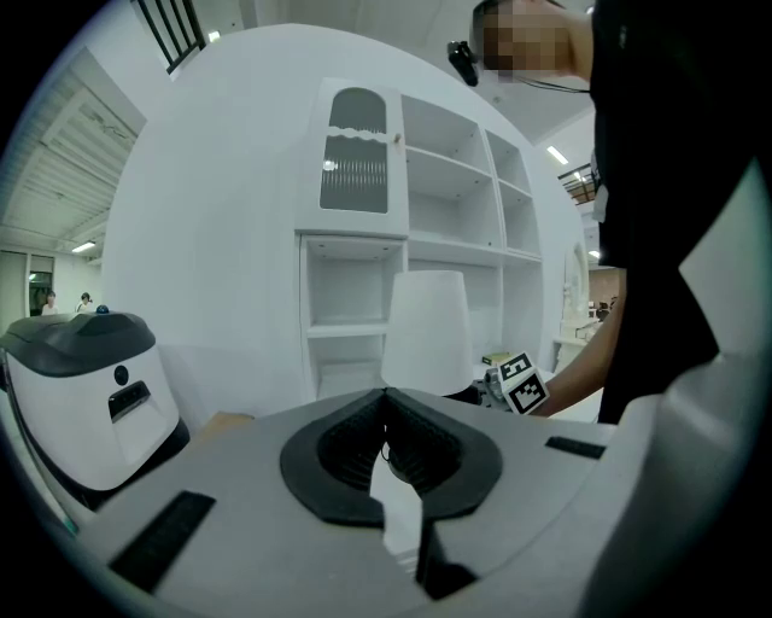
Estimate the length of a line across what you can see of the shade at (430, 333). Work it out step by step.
True size ~ 12.7 cm
Edges: (387, 333), (469, 333)
Size in pixels = 469 - 387 = 82 px
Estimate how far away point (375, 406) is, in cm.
9.5
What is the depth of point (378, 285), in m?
0.699
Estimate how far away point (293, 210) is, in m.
0.382
